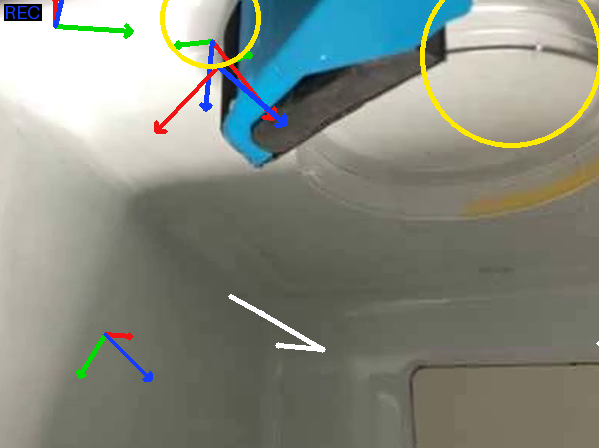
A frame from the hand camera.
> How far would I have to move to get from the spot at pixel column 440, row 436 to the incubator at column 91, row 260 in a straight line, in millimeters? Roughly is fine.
219 millimeters
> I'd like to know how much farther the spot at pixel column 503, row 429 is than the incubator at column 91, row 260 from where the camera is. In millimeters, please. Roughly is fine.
121 millimeters
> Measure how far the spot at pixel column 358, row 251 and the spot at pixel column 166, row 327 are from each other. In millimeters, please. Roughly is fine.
103 millimeters
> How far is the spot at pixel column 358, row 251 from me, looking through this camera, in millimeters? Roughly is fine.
342 millimeters
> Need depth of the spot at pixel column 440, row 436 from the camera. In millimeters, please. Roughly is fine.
370 millimeters
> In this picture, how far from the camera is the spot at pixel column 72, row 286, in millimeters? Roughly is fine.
231 millimeters
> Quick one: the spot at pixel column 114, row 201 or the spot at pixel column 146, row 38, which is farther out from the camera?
the spot at pixel column 114, row 201
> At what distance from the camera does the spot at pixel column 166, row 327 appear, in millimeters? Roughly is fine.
297 millimeters
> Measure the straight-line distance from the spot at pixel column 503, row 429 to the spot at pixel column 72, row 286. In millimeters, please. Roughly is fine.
242 millimeters
